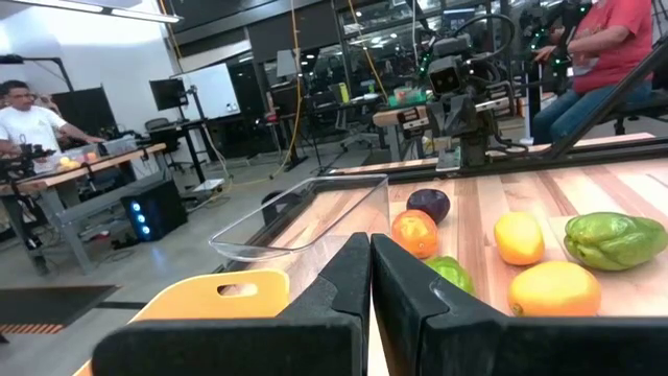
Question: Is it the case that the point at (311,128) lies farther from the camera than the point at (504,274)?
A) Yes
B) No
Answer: A

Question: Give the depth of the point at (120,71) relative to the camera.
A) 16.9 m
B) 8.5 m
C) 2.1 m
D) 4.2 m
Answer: D

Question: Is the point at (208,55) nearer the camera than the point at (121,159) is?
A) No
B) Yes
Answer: A

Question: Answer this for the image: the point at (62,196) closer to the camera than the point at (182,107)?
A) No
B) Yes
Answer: B

